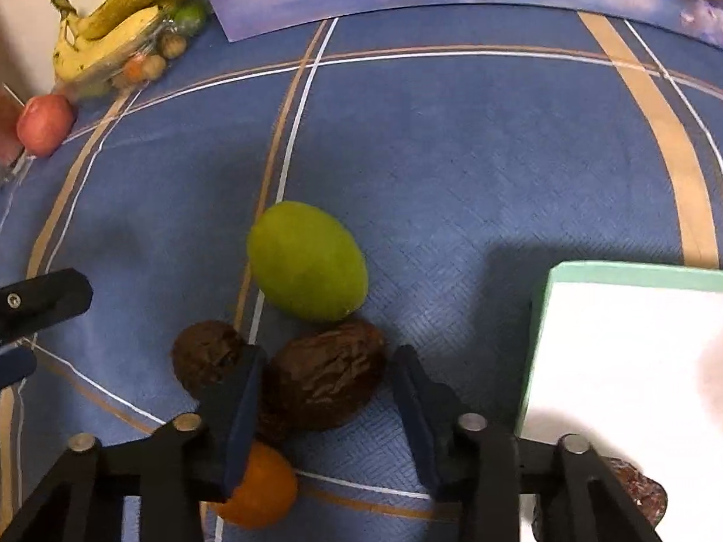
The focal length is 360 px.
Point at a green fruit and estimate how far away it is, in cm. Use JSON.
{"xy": [305, 260], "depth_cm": 11.8}
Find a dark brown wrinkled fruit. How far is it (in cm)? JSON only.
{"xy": [325, 376], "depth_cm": 10.8}
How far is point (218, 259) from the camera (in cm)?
16.7
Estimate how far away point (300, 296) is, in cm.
11.9
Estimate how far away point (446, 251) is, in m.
0.13
